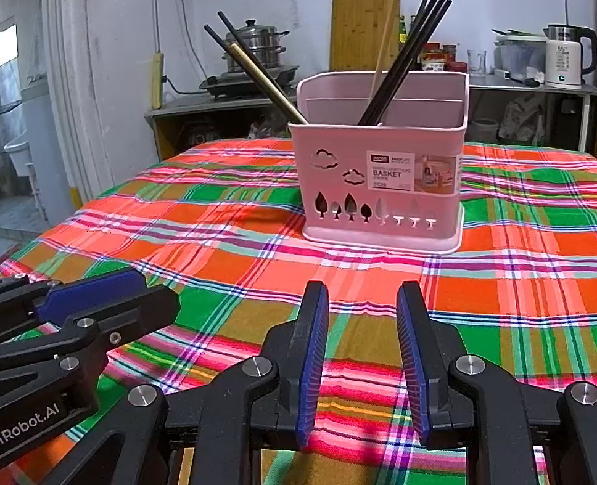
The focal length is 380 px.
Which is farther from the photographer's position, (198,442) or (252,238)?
(252,238)

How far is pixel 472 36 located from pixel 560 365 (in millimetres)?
1680

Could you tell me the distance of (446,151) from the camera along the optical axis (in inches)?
10.35

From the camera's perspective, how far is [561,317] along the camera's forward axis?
208 mm

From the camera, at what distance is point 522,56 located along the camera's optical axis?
119.4 centimetres

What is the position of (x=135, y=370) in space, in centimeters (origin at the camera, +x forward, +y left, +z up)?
(23.0, 11.2, -8.7)

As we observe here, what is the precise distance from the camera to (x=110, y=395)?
0.692 ft

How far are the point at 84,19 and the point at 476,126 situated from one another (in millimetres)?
1668

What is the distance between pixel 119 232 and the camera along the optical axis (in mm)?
408

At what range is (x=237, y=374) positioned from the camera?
81 mm

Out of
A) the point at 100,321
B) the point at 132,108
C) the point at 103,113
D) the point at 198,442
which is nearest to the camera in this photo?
the point at 198,442

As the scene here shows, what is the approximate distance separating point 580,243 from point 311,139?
25.8cm

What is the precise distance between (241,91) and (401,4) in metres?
0.826

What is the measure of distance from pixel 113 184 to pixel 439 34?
5.064ft

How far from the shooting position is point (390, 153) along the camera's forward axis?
11.12 inches

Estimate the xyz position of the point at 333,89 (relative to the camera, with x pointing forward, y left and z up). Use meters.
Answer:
(0.359, -0.032, 0.153)

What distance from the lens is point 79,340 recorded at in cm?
11.1

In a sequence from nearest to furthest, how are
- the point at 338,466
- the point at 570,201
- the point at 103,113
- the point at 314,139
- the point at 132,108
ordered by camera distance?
1. the point at 338,466
2. the point at 314,139
3. the point at 570,201
4. the point at 103,113
5. the point at 132,108

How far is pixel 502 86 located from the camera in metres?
1.089

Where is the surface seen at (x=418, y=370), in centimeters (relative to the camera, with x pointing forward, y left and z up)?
(7.7, -2.5, -2.9)

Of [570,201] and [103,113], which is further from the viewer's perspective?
[103,113]

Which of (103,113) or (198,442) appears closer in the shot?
(198,442)

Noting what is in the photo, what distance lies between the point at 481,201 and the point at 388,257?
0.142 meters
